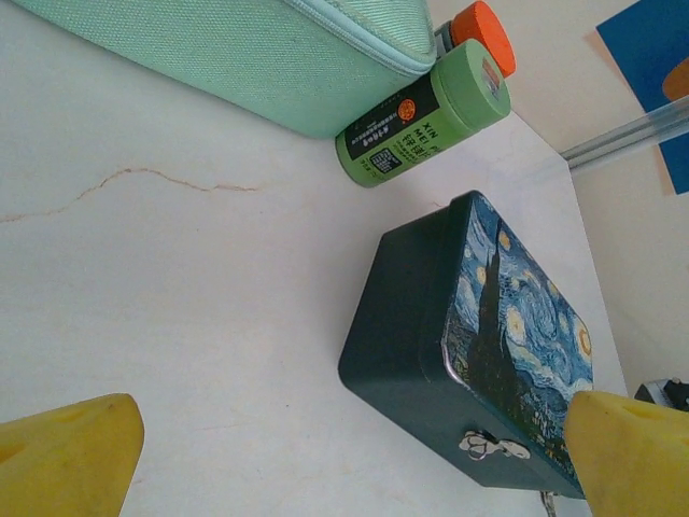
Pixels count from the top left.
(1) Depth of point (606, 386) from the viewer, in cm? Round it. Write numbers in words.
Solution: Fifty-six centimetres.
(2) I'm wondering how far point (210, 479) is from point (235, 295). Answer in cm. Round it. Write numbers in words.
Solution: Eight centimetres.
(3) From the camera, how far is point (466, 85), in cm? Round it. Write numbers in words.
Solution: Twenty-three centimetres.
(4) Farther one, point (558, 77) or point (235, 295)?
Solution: Point (558, 77).
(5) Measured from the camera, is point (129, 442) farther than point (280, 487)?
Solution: Nope.
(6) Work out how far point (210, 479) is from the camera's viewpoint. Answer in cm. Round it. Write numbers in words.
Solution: Eighteen centimetres.
